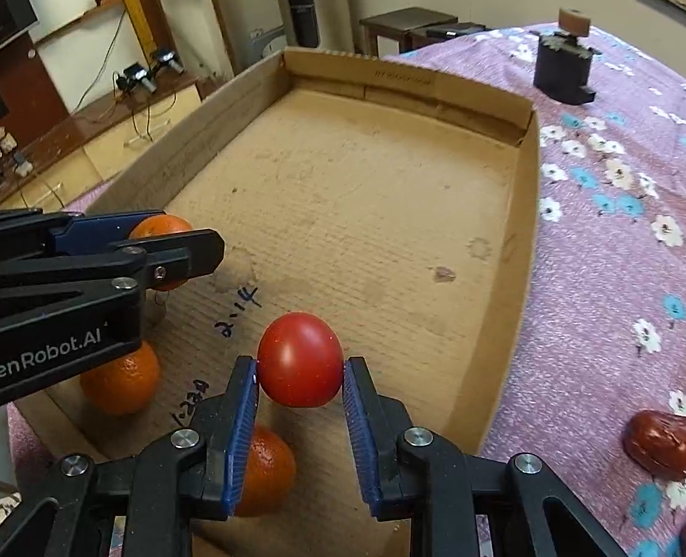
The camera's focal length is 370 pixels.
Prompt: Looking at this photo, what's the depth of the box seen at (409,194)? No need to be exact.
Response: 0.21 m

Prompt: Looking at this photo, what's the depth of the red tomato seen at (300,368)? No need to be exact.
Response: 0.11 m

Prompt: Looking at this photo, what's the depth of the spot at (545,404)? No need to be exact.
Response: 0.14 m

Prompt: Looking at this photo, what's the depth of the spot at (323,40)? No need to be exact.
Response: 1.61 m

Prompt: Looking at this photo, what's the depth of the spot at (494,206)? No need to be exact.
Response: 0.21 m

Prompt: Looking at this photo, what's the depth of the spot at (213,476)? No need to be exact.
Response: 0.07 m

